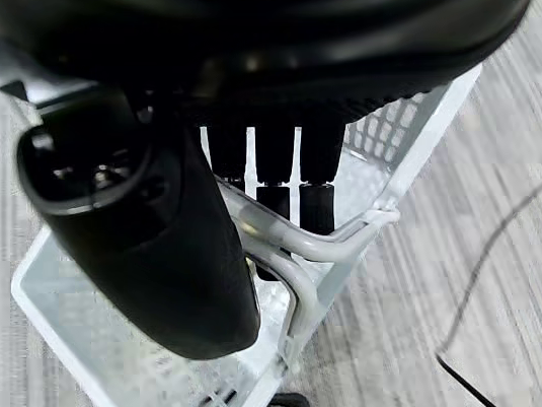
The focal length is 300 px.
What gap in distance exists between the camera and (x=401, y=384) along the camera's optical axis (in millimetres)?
549

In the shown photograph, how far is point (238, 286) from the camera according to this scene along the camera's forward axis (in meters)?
0.083

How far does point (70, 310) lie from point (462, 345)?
2.102 ft

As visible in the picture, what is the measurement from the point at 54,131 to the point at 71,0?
22mm

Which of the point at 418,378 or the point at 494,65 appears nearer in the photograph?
the point at 418,378

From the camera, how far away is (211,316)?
7.8 cm

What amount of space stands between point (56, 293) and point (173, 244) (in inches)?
12.97

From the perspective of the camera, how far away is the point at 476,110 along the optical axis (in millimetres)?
726

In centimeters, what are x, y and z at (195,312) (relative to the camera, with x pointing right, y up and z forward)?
(-1.9, -2.7, 7.4)

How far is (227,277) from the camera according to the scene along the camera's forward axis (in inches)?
3.03

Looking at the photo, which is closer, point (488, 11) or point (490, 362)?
point (488, 11)

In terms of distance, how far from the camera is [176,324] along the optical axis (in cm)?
7.5

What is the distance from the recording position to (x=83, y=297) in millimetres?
313

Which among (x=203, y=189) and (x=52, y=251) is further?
(x=52, y=251)

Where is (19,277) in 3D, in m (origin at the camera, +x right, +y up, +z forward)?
(-0.256, -0.075, 0.292)

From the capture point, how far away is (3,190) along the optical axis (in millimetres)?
651

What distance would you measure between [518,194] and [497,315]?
0.254 metres

